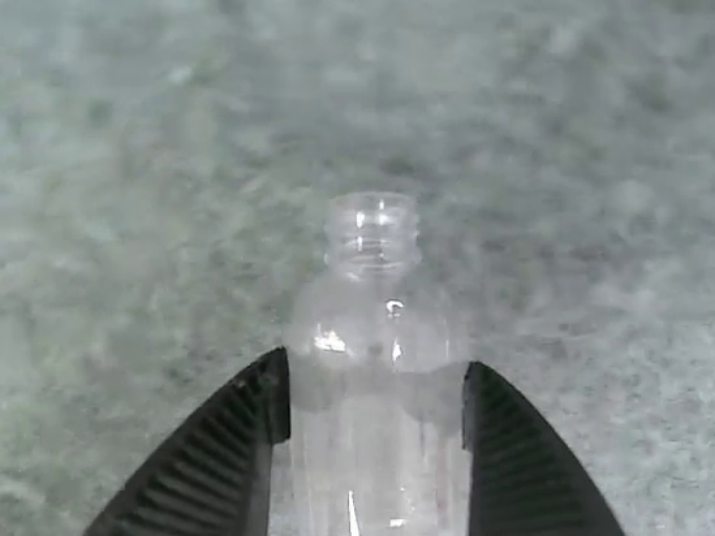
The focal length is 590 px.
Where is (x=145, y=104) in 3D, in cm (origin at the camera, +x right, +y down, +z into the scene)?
(-4.5, -3.4, 12.8)

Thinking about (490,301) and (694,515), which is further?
(694,515)

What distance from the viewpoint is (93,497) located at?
0.165 m

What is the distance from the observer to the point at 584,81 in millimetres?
125

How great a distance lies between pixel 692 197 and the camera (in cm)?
13.3

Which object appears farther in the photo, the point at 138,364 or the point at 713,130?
the point at 138,364

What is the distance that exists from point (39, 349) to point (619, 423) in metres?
0.150

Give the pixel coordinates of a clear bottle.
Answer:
(371, 346)

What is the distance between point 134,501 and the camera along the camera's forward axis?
87 millimetres

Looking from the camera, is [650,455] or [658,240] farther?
[650,455]

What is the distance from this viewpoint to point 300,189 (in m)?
0.134

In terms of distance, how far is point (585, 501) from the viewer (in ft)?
0.281

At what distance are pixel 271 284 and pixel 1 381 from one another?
2.89 inches

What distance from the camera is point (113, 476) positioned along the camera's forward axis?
6.40 inches

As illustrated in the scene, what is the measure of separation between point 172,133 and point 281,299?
0.045 meters

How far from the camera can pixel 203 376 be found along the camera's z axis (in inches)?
5.98

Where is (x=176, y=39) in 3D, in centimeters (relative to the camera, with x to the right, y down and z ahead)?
(-3.7, -4.6, 12.3)

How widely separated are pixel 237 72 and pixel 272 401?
0.068 metres
